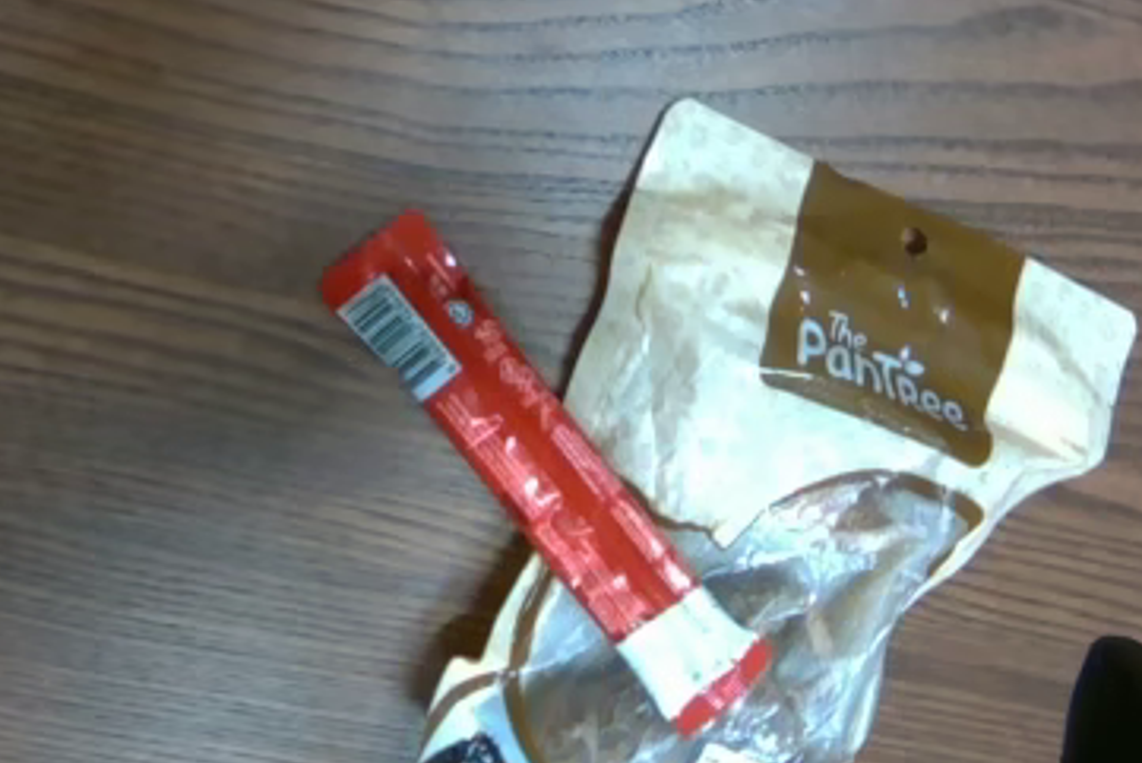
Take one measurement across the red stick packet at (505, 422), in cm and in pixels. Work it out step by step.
Real span: about 15.8 cm
Edge pixels: (364, 245), (729, 703)
Span in pixels = sqrt((729 - 364)^2 + (703 - 245)^2) = 586 px
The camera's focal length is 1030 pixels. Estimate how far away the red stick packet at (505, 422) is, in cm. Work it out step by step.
Depth = focal length * real span / span in pixels = 1030 * 15.8 / 586 = 27.8 cm
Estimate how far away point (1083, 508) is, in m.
0.314
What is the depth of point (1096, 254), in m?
0.295
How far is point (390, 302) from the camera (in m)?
0.271
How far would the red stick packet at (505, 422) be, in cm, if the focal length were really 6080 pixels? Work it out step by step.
Depth = focal length * real span / span in pixels = 6080 * 15.8 / 586 = 163.9 cm
